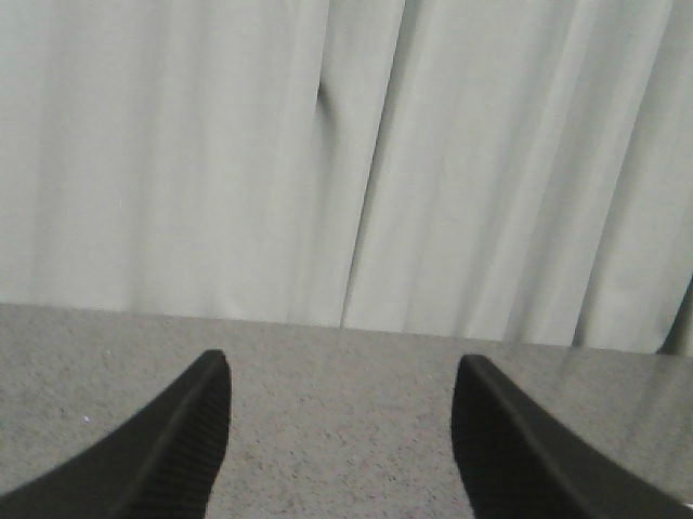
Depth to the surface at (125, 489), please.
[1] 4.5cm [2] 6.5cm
[2] 6.5cm
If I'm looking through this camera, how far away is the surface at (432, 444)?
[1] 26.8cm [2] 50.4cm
[2] 50.4cm
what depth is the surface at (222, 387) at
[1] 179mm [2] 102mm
[2] 102mm
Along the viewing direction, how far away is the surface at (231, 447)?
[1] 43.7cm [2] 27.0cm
[1] 43.7cm
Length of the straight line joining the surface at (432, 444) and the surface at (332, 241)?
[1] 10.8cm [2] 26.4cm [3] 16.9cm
[2] 26.4cm
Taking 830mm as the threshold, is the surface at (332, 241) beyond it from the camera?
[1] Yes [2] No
[2] No
